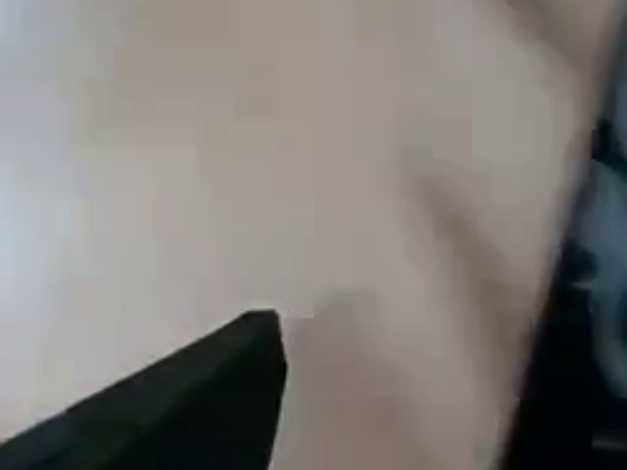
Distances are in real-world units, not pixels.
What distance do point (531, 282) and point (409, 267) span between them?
0.069ft

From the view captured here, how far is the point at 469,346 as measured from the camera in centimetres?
12.8

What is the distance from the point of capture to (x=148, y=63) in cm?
16.4

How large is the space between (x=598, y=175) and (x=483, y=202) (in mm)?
19

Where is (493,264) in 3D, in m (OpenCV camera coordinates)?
(0.029, 0.005, 0.126)

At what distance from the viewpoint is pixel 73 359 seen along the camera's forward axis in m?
0.172

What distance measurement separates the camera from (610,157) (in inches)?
4.56

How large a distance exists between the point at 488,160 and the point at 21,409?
0.111m

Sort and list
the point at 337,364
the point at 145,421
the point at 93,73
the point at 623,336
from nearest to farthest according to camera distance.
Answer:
the point at 145,421 < the point at 623,336 < the point at 337,364 < the point at 93,73

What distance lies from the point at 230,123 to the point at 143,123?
0.020 meters

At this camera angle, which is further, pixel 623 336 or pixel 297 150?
pixel 297 150

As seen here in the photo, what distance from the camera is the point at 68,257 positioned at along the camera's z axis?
0.573 feet

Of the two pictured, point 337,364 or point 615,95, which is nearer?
point 615,95

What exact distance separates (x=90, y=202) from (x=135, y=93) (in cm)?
2.4

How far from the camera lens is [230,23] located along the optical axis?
15.4 centimetres

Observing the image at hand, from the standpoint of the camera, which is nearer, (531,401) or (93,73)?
(531,401)

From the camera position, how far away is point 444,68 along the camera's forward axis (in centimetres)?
13.1

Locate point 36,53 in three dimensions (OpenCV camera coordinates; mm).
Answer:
(-56, -38, 181)

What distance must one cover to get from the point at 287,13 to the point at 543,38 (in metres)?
0.048

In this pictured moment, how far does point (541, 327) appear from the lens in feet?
0.398

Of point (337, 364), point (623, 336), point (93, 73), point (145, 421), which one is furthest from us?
point (93, 73)

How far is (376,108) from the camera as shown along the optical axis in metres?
0.138

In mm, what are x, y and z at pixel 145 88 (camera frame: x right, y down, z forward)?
(-31, -29, 165)
